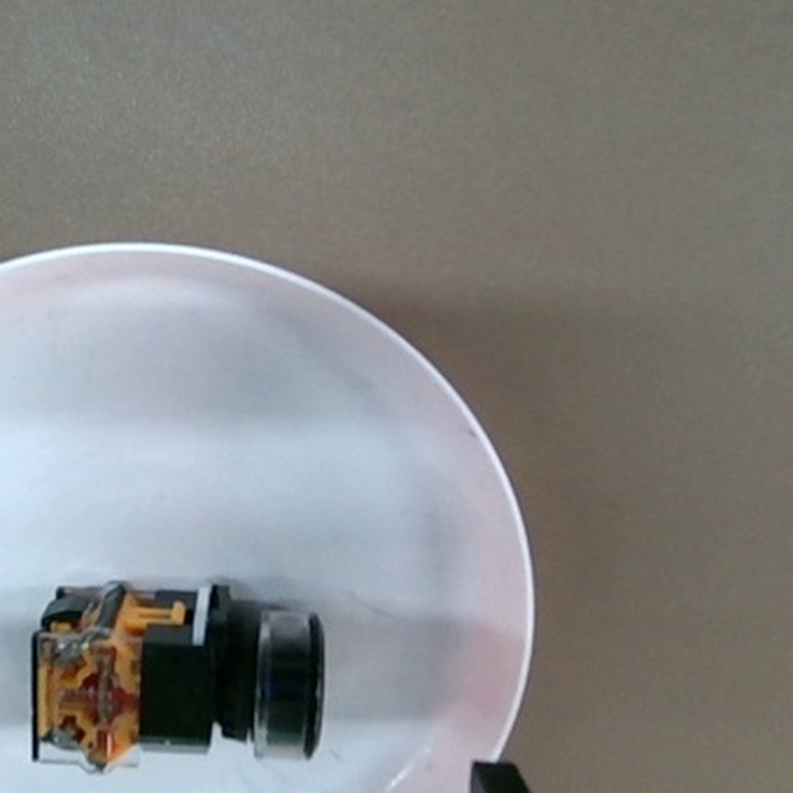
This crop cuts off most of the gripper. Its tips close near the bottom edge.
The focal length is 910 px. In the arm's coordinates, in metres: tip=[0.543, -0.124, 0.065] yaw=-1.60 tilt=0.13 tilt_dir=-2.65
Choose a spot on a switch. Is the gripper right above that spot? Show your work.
Switch: pixel (138, 672)
Going straight down, the gripper lands at: (209, 679)
Error right in the picture ≈ -0.016 m
Error up in the picture ≈ 0.002 m
Picture right, in the arm's axes = (cos(yaw), sin(yaw)) = (cos(-1.60), sin(-1.60)) = (-0.029, -1.000)
Picture up, in the arm's axes = (-sin(yaw), cos(yaw)) = (1.000, -0.029)
Move = error right × picture right + error up × picture up = -0.016 × (-0.029, -1.000) + 0.002 × (1.000, -0.029) = (0.002, 0.016) m
Target = tip + move = (0.543, -0.124) + (0.002, 0.016) = (0.545, -0.108) m
Length of the move = √(0.002² + 0.016²) = 0.016 m
Lined up (within 0.02 m)? 0.016 < 0.02, so yes
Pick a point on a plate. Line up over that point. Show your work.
Plate: pixel (106, 406)
Going straight down, the gripper lands at: (209, 679)
Error right in the picture ≈ -0.023 m
Error up in the picture ≈ 0.058 m
Picture right, in the arm's axes = (cos(yaw), sin(yaw)) = (cos(-1.60), sin(-1.60)) = (-0.029, -1.000)
Picture up, in the arm's axes = (-sin(yaw), cos(yaw)) = (1.000, -0.029)
Move = error right × picture right + error up × picture up = -0.023 × (-0.029, -1.000) + 0.058 × (1.000, -0.029) = (0.059, 0.021) m
Target = tip + move = (0.543, -0.124) + (0.059, 0.021) = (0.602, -0.103) m
Length of the move = √(0.059² + 0.021²) = 0.063 m
Lined up before moving (within 0.02 m)? 0.063 ≥ 0.02, so no
